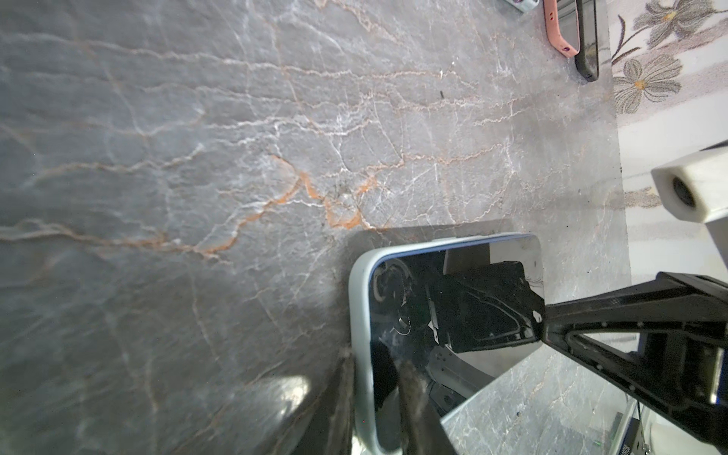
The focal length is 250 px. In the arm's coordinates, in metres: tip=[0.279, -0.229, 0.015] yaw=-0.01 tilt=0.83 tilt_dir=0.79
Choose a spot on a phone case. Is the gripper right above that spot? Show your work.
Phone case: pixel (565, 48)
Where the gripper would land: (370, 371)
Offset right in the image ≈ 0.266 m
Offset up in the image ≈ 0.247 m
Image right, in the arm's axes = (cos(yaw), sin(yaw)) = (cos(-0.01), sin(-0.01)) = (1.000, -0.010)
Image up, in the arm's axes = (-sin(yaw), cos(yaw)) = (0.010, 1.000)
Move = offset right × image right + offset up × image up = 0.266 × (1.000, -0.010) + 0.247 × (0.010, 1.000) = (0.268, 0.244) m
New position = tip + move = (0.279, -0.229) + (0.268, 0.244) = (0.547, 0.015) m
Length of the move = √(0.268² + 0.244²) = 0.362 m
Lined up (within 0.02 m)? 0.362 ≥ 0.02, so no
